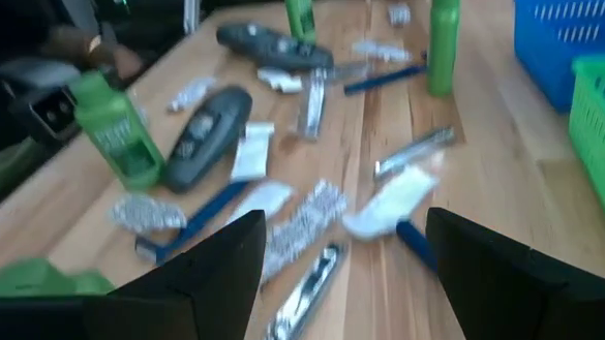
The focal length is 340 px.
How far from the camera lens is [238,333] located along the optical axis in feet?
0.270

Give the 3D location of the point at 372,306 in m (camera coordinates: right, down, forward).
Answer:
(0.039, 0.075, 0.184)

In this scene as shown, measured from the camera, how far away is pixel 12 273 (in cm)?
11.7

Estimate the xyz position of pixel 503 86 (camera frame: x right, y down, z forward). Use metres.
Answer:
(0.199, -0.083, 0.318)

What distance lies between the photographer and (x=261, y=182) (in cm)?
27.2

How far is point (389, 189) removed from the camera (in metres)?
0.242

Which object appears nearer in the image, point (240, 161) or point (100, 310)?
point (100, 310)

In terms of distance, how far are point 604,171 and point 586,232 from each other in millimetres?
39

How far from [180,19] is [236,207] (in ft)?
2.023

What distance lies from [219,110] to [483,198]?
0.221 m

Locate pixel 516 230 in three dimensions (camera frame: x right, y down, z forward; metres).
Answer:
(0.133, 0.038, 0.202)

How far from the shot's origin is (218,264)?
7.0cm

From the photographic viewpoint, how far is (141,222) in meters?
0.256

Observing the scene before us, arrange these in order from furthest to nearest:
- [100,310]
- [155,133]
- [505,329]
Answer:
[155,133] → [505,329] → [100,310]

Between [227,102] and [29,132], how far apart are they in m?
0.216

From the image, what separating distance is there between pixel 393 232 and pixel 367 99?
6.60 inches

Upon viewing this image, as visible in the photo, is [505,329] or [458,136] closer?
[505,329]

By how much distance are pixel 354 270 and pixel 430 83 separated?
21.1cm

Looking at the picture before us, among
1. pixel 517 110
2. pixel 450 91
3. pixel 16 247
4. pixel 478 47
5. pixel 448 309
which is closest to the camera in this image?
pixel 448 309

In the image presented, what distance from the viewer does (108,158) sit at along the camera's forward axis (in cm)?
26.6

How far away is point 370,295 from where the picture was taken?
0.621 feet

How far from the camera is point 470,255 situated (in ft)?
0.260
